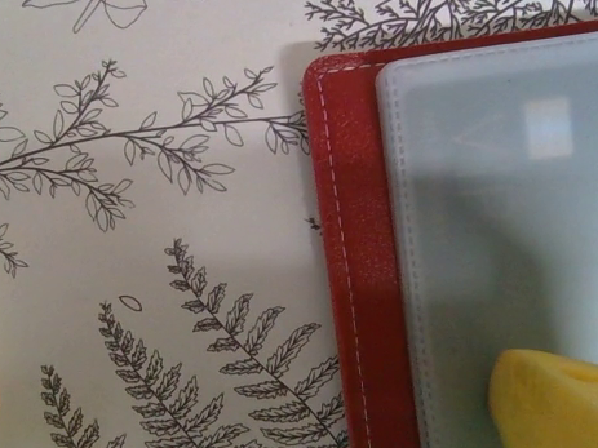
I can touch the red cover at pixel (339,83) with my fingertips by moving 0.7 in right, 1.9 in up and 1.1 in forward.
